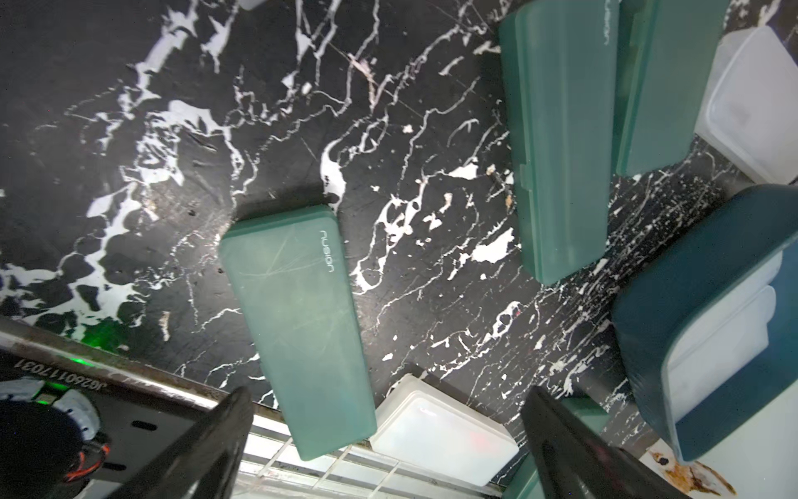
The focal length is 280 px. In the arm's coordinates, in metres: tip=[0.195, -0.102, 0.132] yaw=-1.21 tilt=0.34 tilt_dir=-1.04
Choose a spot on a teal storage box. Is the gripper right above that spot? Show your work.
Teal storage box: pixel (281, 253)
Spot straight below the gripper: (341, 268)
Gap right in the picture ≈ -0.034 m
Gap up in the picture ≈ 0.016 m
Picture right, in the arm's axes = (cos(yaw), sin(yaw)) = (cos(-1.21), sin(-1.21)) = (0.353, -0.936)
Picture up, in the arm's axes = (-sin(yaw), cos(yaw)) = (0.936, 0.353)
Move = gap right * picture right + gap up * picture up = -0.034 * (0.353, -0.936) + 0.016 * (0.936, 0.353) = (0.003, 0.037) m
Goal = tip + move = (0.195, -0.102) + (0.003, 0.037) = (0.198, -0.065) m
Length of the move = sqrt(0.003^2 + 0.037^2) = 0.037 m
Lined up (within 0.02 m)? 0.037 >= 0.02, so no
